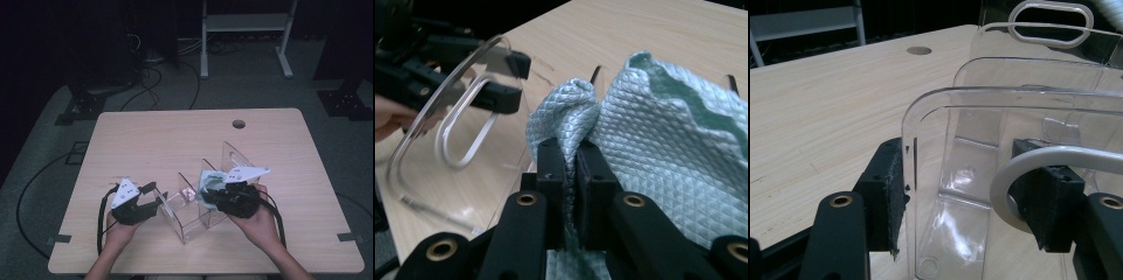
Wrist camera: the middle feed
the handle panel at (x=462, y=87) distance from viewpoint (mm)	178
the cloth at (x=671, y=152) z distance from camera (mm)	103
measured depth of point (x=467, y=170) (mm)	291
more distant of point (x=422, y=165) / point (x=552, y=144)	point (x=422, y=165)
farther object (point (x=622, y=215) | point (x=409, y=192))	point (x=409, y=192)
est. distance the handle panel at (x=462, y=87) to the cloth at (x=671, y=152) (mm)	143
distance camera to point (x=700, y=141) (mm)	96
estimated depth of point (x=488, y=222) (mm)	248
